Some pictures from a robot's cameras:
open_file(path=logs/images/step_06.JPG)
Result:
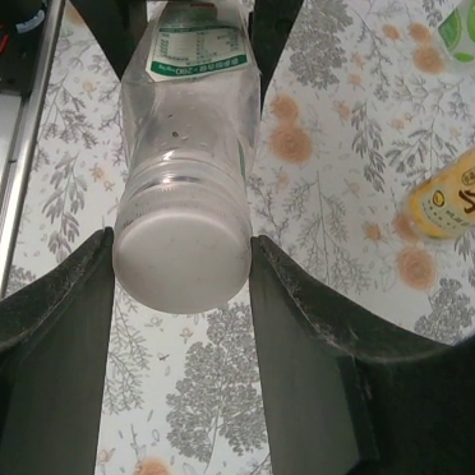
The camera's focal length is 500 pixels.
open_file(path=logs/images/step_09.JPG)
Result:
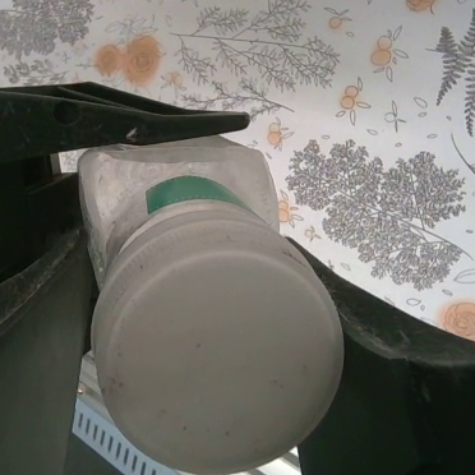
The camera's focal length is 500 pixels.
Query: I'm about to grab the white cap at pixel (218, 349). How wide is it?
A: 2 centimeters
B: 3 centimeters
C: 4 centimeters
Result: C
